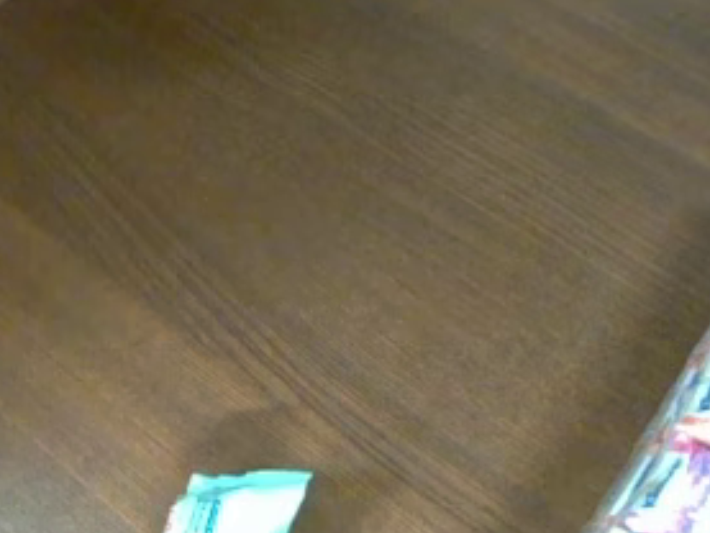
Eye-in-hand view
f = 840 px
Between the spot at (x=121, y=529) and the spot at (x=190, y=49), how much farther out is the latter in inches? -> 5.8
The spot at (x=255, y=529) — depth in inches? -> 15.4
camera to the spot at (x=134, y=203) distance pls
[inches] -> 20.9
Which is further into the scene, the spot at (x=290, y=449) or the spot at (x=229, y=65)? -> spot at (x=229, y=65)
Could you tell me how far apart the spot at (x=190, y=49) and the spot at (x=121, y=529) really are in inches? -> 12.9
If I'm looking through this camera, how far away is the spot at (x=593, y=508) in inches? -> 16.9
